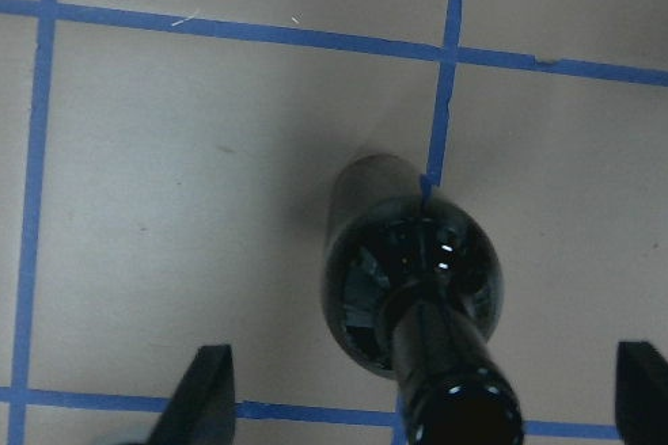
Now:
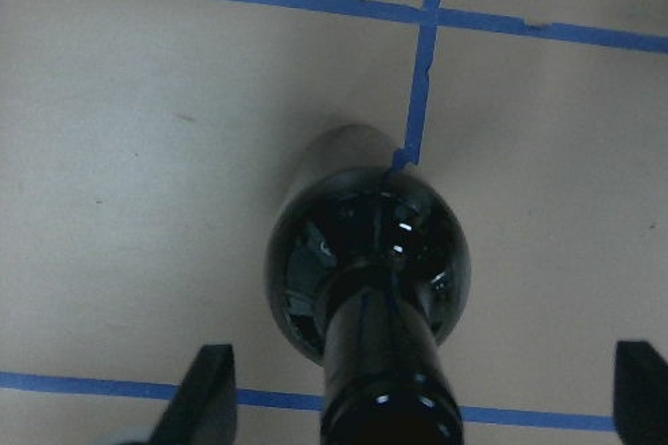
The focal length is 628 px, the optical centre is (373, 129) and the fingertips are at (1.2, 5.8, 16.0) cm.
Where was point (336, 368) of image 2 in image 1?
[410, 369]
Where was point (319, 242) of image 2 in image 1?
[372, 263]
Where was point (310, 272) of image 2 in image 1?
[367, 289]
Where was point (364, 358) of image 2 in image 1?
[432, 359]
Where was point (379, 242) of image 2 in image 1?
[426, 262]
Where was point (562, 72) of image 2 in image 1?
[570, 104]
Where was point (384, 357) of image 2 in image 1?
[449, 357]
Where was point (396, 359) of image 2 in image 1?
[459, 358]
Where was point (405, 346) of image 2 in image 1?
[464, 347]
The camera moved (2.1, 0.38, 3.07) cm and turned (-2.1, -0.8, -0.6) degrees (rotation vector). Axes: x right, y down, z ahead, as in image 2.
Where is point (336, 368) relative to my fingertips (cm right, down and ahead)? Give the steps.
Same point in image 1: (410, 369)
Lens distortion: small
Without the rotation = (410, 369) rotated by (2.1, 0.8, 0.6) degrees = (416, 344)
Parallax in x = 416 - 336 = 80 px
Pixels from centre = 416 - 373 = 43 px
Depth = (focal length * move right - pixels from centre * move ahead) / parallax = (628 * 2.1 - 43 * 3.07) / 80 = (1318.8 - 132.01) / 80 = 1186.79 / 80 = 14.8 cm
Right of the camera = (x - centre x) * depth / focal length = (336 - 373) * 14.8 / 628 = -0.9 cm
Down from the camera = (y - centre y) * depth / focal length = (368 - 129) * 14.8 / 628 = 5.6 cm
From the fingertips = (right, down, depth) - fingertips = (-0.9, 5.6, 14.8) - (1.2, 5.8, 16.0) = (-2.1, -0.2, -1.2) cm
Would closing now pinch that exact spot? maybe
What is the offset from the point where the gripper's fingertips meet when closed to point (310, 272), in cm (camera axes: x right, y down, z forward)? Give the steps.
Same point in image 1: (367, 289)
Lens distortion: small
Without the rotation = (367, 289) rotated by (2.1, 0.8, 0.6) degrees = (374, 265)
Parallax in x = 374 - 310 = 64 px
Pixels from centre = 374 - 373 = 1 px
Depth = (focal length * move right - pixels from centre * move ahead) / parallax = (628 * 2.1 - 1 * 3.07) / 64 = (1318.8 - 3.07) / 64 = 1315.73 / 64 = 20.6 cm
Right of the camera = (x - centre x) * depth / focal length = (310 - 373) * 20.6 / 628 = -2.1 cm
Down from the camera = (y - centre y) * depth / focal length = (272 - 129) * 20.6 / 628 = 4.7 cm
From the fingertips = (right, down, depth) - fingertips = (-2.1, 4.7, 20.6) - (1.2, 5.8, 16.0) = (-3.3, -1.1, 4.6) cm
Would closing now pinch that exact spot? no
